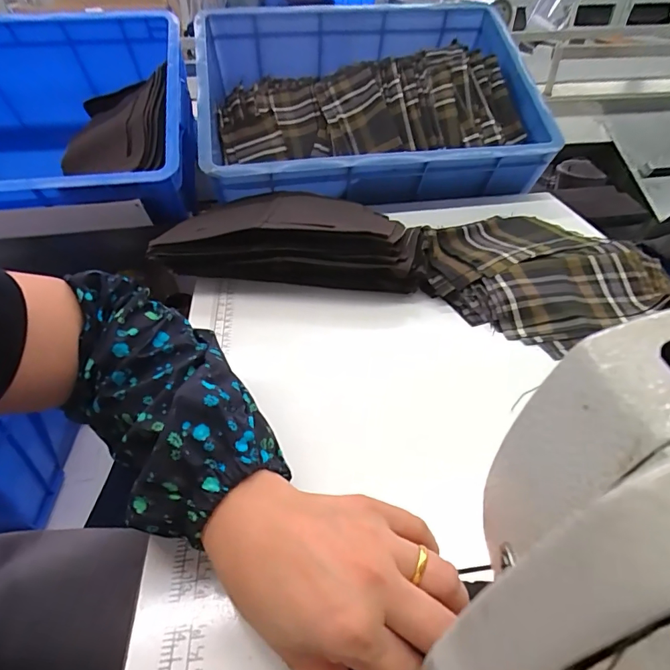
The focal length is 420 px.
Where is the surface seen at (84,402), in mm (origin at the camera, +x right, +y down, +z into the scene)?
(-183, 49, 309)

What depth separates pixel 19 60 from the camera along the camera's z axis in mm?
670

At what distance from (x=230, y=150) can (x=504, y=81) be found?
1.580 feet

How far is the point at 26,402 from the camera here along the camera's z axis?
29.6cm

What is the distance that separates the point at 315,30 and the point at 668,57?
83.5 cm

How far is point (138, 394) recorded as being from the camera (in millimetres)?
288

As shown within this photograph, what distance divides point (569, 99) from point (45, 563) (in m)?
1.329

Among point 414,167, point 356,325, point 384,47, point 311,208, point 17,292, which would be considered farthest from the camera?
point 384,47

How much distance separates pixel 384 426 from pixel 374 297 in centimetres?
14.6

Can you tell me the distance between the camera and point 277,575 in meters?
0.206

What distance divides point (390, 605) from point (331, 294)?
33.6 centimetres

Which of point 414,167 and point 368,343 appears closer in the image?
point 368,343

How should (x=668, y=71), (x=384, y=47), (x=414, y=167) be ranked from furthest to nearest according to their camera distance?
(x=668, y=71) > (x=384, y=47) > (x=414, y=167)

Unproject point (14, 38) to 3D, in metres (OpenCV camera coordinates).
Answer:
(-0.492, -0.455, 0.651)

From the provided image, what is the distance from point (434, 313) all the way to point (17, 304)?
36.6cm

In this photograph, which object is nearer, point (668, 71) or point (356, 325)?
point (356, 325)

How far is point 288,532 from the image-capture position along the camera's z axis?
0.719 feet

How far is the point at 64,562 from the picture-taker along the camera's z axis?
0.381m

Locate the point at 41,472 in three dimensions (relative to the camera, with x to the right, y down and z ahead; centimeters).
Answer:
(-43.6, 20.3, 63.0)

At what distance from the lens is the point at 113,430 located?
0.309 m

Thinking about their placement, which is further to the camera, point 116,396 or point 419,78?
point 419,78

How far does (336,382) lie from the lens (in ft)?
1.515

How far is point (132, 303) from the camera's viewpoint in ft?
1.065
